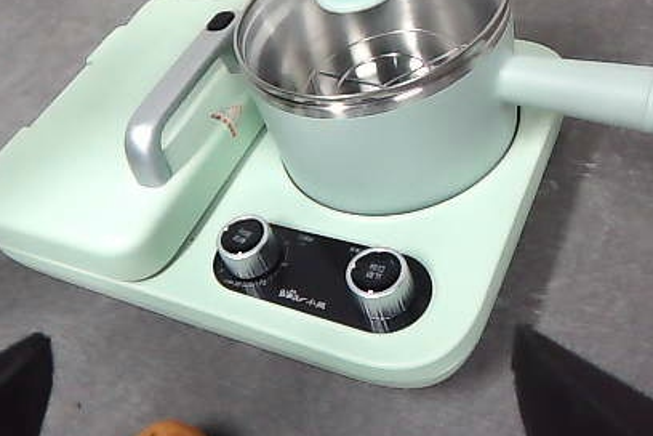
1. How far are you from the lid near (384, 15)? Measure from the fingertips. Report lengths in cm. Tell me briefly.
The gap between the jaw tips and the lid near (384, 15) is about 30.4 cm.
